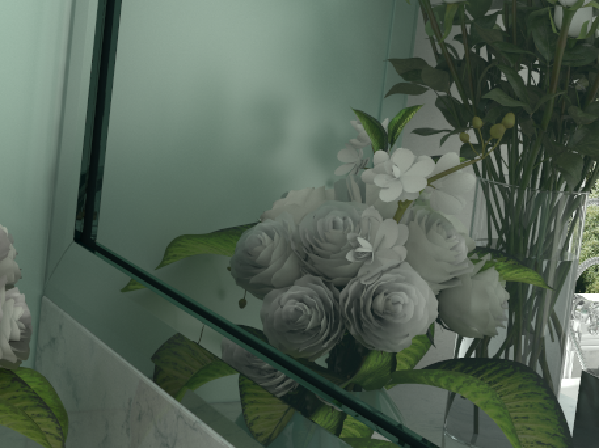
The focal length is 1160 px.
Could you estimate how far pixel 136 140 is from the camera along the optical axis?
3.55 feet

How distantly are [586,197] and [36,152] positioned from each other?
0.77 metres

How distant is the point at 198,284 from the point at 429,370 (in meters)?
0.31

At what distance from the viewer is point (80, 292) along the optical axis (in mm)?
1153

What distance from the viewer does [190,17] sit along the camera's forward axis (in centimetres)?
99

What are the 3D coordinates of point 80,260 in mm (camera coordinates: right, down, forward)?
(-217, 35, 1157)

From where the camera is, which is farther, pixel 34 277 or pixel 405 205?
pixel 34 277

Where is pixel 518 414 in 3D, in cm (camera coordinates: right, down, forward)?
(12, 10, 63)

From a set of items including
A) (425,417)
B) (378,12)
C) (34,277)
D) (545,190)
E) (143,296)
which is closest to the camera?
(545,190)

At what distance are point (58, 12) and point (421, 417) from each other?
27.1 inches

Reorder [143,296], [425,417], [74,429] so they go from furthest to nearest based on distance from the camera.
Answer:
[74,429], [143,296], [425,417]

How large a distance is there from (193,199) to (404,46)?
0.31 m

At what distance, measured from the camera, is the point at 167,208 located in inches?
40.1

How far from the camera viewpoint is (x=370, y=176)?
749 millimetres

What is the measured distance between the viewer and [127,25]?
111cm

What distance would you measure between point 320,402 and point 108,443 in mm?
372

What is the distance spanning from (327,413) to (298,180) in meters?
0.17

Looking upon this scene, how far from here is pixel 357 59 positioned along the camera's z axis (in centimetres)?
77

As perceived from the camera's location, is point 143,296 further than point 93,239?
No

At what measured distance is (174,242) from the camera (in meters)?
1.00

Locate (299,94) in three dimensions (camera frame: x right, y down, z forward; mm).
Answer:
(0, -93, 828)

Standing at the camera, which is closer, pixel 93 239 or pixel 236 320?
pixel 236 320

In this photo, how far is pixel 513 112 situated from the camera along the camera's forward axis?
0.63m
